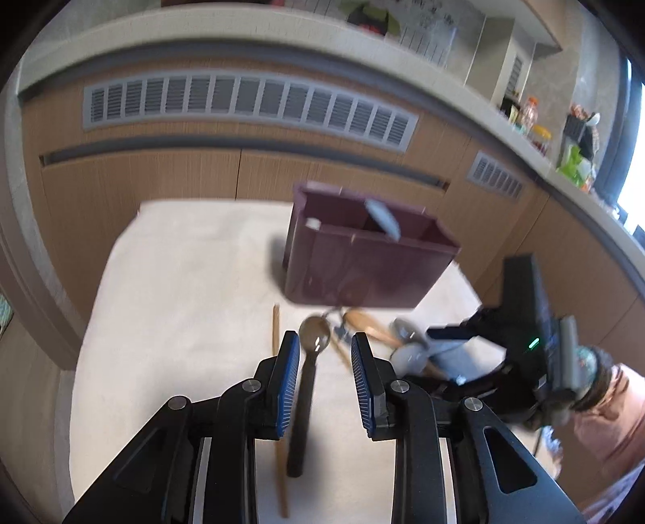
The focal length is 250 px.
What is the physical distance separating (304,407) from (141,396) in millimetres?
142

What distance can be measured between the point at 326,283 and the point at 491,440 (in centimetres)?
20.8

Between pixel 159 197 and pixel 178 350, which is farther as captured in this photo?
pixel 159 197

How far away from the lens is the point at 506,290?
144 mm

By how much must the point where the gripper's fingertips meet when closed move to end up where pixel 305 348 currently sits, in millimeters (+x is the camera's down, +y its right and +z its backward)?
(38, -17, -100)

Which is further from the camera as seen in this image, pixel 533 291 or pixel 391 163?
pixel 391 163

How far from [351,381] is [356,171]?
13.89 inches

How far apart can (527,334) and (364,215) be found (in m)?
0.212

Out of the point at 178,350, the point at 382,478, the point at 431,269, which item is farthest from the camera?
the point at 431,269

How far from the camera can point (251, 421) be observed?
2.56 inches

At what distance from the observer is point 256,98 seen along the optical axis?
0.290 m

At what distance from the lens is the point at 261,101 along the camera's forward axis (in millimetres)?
295

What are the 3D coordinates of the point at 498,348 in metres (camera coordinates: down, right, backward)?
(0.111, 0.257, -0.286)

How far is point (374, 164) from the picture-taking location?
0.424m

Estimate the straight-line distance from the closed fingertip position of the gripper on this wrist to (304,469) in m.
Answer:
0.118

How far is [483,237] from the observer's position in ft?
2.123

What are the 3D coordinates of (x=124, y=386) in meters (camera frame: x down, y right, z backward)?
(0.098, -0.171, -0.145)

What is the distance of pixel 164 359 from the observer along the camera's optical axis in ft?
0.583

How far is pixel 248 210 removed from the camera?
0.383m

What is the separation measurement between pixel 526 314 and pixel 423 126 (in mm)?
400

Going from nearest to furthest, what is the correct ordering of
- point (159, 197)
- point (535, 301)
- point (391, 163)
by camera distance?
point (535, 301) → point (159, 197) → point (391, 163)

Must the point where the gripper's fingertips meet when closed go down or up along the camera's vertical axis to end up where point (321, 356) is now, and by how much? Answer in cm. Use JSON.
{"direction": "down", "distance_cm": 4.6}

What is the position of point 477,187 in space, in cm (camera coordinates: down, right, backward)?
(-21.3, 38.4, -50.6)

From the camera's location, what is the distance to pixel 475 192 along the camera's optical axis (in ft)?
1.697

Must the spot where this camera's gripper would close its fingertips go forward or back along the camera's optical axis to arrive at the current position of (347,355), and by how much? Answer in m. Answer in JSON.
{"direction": "forward", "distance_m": 0.107}

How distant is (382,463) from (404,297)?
0.189m

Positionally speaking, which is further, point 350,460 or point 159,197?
point 159,197
